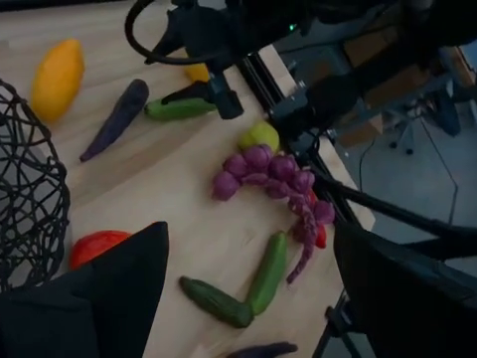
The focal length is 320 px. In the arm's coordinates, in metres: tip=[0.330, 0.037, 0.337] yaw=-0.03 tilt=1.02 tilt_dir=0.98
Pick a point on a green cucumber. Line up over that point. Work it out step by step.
Green cucumber: at (231, 311)
Spot straight below the gripper: (26, 309)
Gap right in the image ≈ 0.265 m
Gap up in the image ≈ 0.009 m
Image right, in the arm's axes = (cos(yaw), sin(yaw)) = (cos(-0.03), sin(-0.03)) = (1.000, -0.030)
Image up, in the arm's axes = (-sin(yaw), cos(yaw)) = (0.030, 1.000)
Move = gap right × image right + gap up × image up = 0.265 × (1.000, -0.030) + 0.009 × (0.030, 1.000) = (0.265, 0.001) m
Goal = tip + move = (0.330, 0.037) + (0.265, 0.001) = (0.595, 0.038) m
Distance to move = √(0.265² + 0.001²) = 0.265 m
Lined up already (within 0.02 m)? 0.265 ≥ 0.02, so no
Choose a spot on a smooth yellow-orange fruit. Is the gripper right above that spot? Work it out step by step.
Smooth yellow-orange fruit: at (61, 68)
Spot straight below the gripper: (26, 309)
Gap right in the image ≈ -0.042 m (as if seen from straight overhead; perspective puts the point's pixel right of the landing spot)
Gap up in the image ≈ 0.273 m
Image right, in the arm's axes = (cos(yaw), sin(yaw)) = (cos(-0.03), sin(-0.03)) = (1.000, -0.030)
Image up, in the arm's axes = (-sin(yaw), cos(yaw)) = (0.030, 1.000)
Move = gap right × image right + gap up × image up = -0.042 × (1.000, -0.030) + 0.273 × (0.030, 1.000) = (-0.034, 0.274) m
Goal = tip + move = (0.330, 0.037) + (-0.034, 0.274) = (0.296, 0.311) m
Distance to move = √((-0.034)² + 0.274²) = 0.276 m
Lined up (within 0.02 m)? 0.276 ≥ 0.02, so no
